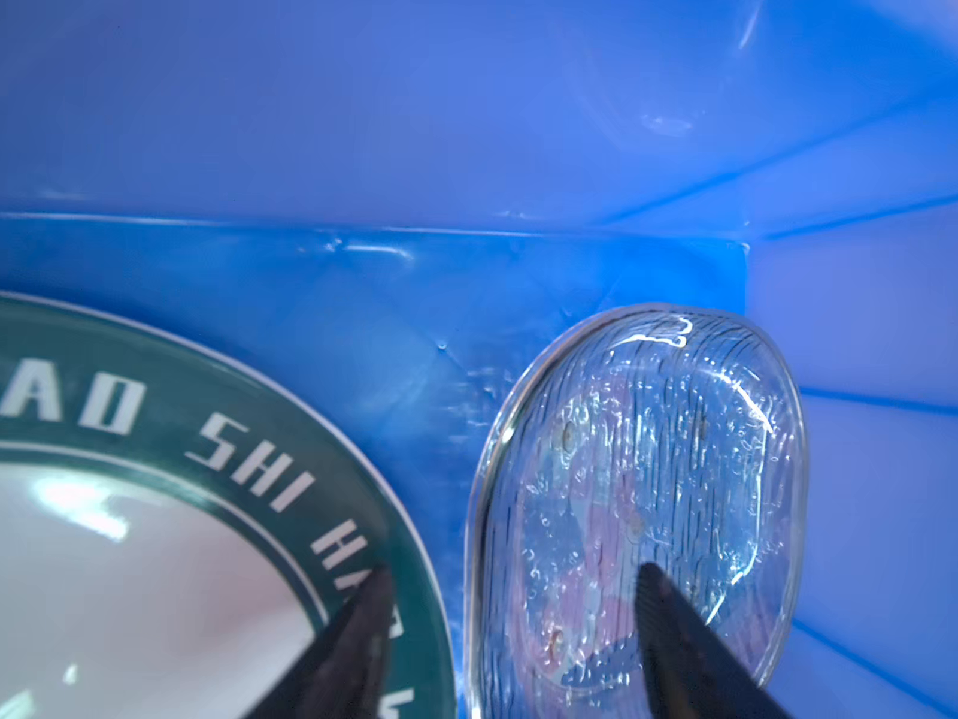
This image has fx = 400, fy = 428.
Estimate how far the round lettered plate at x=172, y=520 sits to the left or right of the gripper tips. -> 6.9 cm to the left
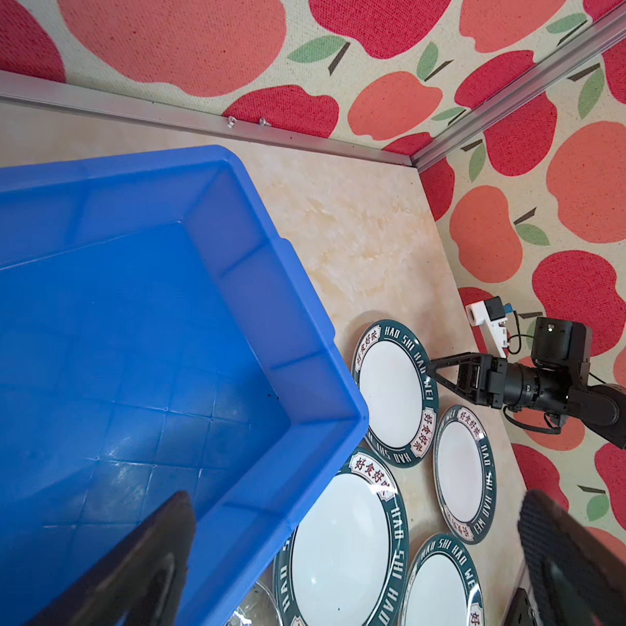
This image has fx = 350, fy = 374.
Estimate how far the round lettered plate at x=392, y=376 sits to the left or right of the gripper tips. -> 5.1 cm to the right
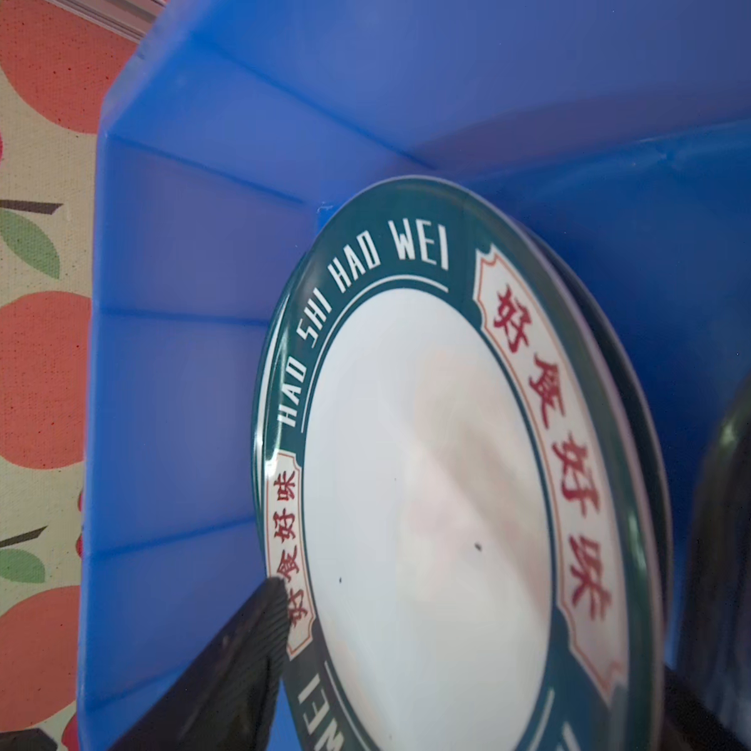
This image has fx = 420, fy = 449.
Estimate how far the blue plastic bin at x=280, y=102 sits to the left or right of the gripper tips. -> 3.8 cm to the left
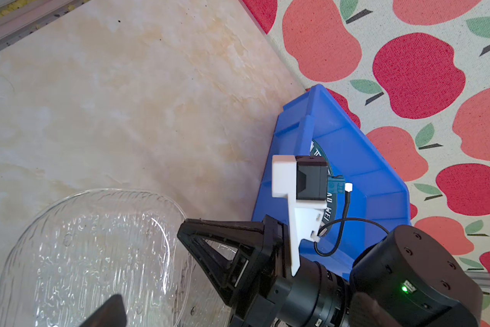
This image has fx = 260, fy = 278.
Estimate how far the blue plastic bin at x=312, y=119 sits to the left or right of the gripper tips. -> 11.8 cm to the right
